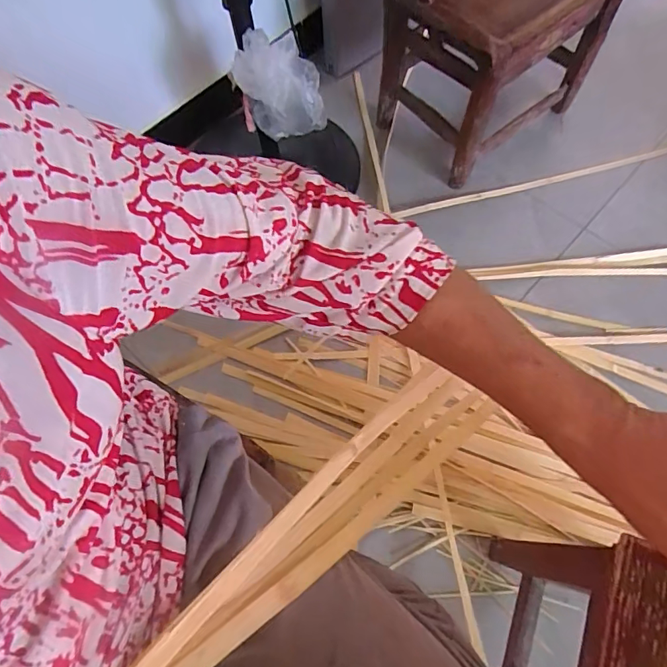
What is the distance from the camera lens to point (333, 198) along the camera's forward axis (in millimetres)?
292

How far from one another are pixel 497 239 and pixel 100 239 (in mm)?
928

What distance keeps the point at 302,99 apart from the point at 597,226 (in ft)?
2.138

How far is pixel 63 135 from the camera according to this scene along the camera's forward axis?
0.192 meters

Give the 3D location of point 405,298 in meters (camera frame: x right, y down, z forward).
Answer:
(0.043, -0.021, 0.283)

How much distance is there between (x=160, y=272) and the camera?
0.788ft

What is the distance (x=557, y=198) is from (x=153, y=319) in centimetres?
98.8

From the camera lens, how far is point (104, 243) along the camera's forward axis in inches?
8.33

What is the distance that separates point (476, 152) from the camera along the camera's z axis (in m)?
0.964

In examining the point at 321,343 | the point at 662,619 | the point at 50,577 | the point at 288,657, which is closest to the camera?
the point at 50,577

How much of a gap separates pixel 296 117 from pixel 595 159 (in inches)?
30.11

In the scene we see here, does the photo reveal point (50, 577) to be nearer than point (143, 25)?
Yes

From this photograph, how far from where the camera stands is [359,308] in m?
0.294

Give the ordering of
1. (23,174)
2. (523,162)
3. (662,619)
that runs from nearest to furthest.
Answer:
(23,174) < (662,619) < (523,162)

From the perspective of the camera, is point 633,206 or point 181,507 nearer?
point 181,507

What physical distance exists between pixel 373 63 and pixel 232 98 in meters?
0.419

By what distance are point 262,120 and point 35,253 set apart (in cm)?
77.6

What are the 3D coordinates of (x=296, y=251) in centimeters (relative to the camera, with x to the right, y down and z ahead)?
(-2.2, -5.0, 28.6)

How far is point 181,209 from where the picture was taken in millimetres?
229

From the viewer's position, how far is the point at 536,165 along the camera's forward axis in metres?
1.180

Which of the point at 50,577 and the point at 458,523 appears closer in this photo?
the point at 50,577

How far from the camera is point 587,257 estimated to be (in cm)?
95.9

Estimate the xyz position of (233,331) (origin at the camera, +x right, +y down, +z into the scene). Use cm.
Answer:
(-18.8, -0.3, 88.7)
